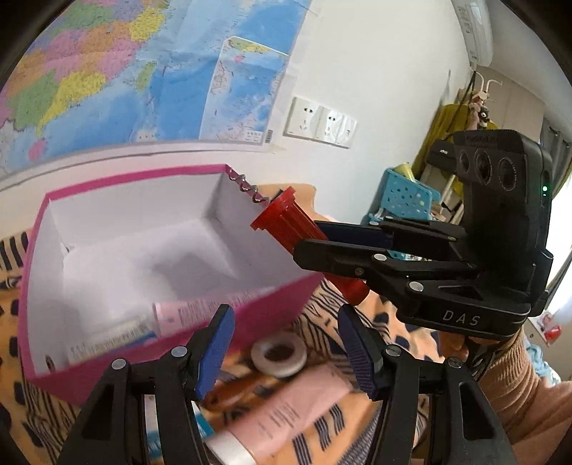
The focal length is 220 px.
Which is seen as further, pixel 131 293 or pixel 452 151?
pixel 452 151

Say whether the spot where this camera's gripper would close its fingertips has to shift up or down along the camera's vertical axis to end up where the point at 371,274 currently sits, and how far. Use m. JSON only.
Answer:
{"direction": "up", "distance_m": 0.023}

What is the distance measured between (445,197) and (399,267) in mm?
1234

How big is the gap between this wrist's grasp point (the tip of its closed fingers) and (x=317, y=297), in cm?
21.7

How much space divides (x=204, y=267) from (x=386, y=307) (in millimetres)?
303

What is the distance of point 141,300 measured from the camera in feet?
0.764

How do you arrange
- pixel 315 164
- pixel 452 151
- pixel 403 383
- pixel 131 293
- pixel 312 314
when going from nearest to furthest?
1. pixel 403 383
2. pixel 131 293
3. pixel 312 314
4. pixel 315 164
5. pixel 452 151

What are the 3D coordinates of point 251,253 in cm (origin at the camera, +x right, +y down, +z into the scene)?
(-5.6, 0.6, 34.4)

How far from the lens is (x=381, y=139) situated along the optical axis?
0.672 m

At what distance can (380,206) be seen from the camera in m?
0.969

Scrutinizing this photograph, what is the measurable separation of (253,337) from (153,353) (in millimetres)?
123

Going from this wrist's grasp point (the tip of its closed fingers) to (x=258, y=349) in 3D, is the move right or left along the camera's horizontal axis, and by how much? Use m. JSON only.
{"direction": "left", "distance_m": 0.032}

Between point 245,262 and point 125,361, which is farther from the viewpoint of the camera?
point 245,262

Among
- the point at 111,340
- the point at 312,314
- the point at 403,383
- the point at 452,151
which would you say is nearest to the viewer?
the point at 403,383

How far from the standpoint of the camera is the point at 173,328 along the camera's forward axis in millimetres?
212

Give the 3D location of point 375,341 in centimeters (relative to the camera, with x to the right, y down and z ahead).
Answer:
(3.6, 3.7, 8.0)

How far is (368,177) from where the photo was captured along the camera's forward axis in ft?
2.539

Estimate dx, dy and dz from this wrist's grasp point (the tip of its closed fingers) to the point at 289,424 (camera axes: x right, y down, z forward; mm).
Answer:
(3, 126, 28)

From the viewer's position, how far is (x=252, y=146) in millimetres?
400

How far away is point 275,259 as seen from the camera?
303mm

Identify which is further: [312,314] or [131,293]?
[312,314]

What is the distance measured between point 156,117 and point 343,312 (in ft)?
1.149

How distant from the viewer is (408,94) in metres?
0.598

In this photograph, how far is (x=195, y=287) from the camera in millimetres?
278

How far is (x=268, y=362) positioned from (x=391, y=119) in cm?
83.0

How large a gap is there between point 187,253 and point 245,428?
255 millimetres

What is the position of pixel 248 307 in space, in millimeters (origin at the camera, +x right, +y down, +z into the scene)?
(-30, 45, 168)
